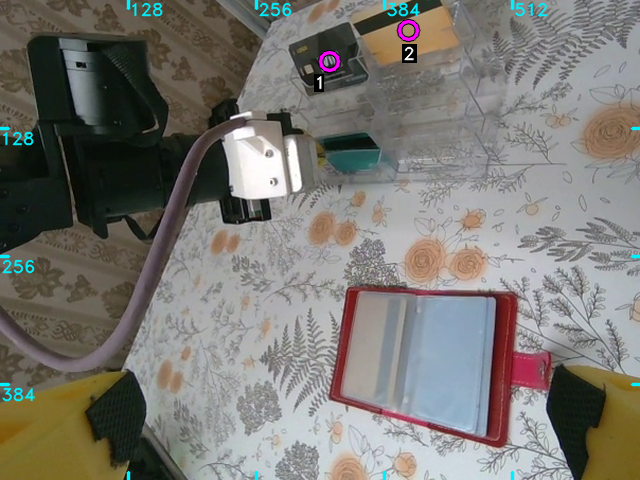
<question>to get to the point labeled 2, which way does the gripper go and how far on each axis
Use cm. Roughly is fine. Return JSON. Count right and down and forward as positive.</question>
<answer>{"right_cm": 6, "down_cm": -8, "forward_cm": 31}</answer>
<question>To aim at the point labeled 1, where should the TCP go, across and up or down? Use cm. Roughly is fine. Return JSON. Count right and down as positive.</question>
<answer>{"right_cm": -1, "down_cm": -5}</answer>
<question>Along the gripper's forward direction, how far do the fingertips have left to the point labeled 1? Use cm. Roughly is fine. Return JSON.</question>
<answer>{"answer_cm": 38}</answer>
